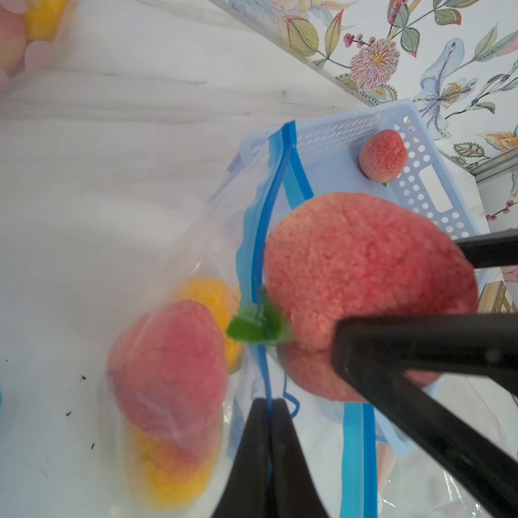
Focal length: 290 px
**How far are the gripper fingertips from the peach at x=364, y=277?
a. 13 millimetres
b. 53 millimetres
c. 26 millimetres**
b

